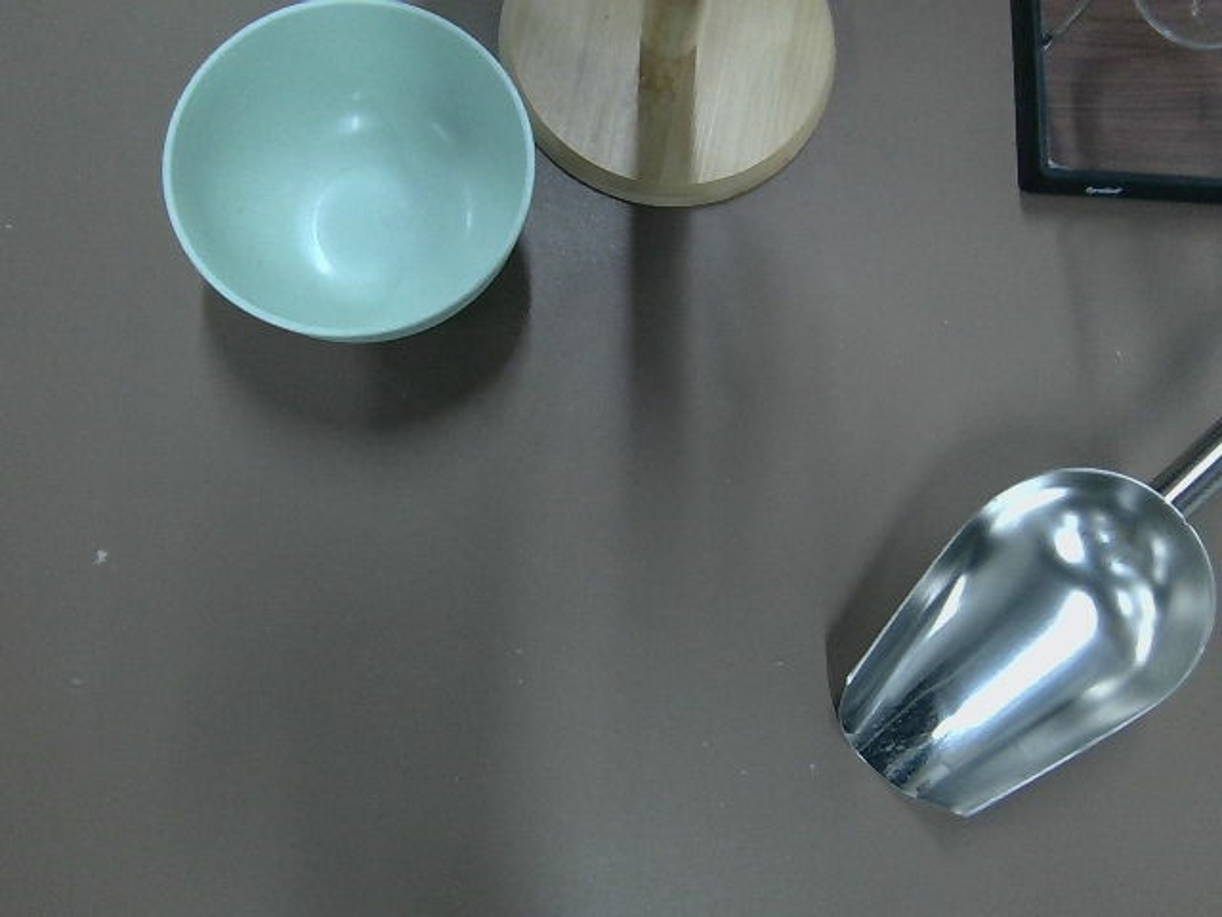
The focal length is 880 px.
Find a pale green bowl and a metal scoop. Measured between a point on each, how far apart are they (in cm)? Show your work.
Pale green bowl: at (350, 161), depth: about 37.0 cm
Metal scoop: at (1062, 612), depth: about 34.8 cm
Difference across the image: about 34.2 cm
Depth difference = 37.0 - 34.8 = 2.2 cm
Straight-line distance = sqrt(difference across the image^2 + depth difference^2) = sqrt(34.2^2 + 2.2^2) = 34.3 cm
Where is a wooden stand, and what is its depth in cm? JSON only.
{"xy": [673, 104], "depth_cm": 38.4}
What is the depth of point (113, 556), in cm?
35.1
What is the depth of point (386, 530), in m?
0.36
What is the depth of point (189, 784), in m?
0.34
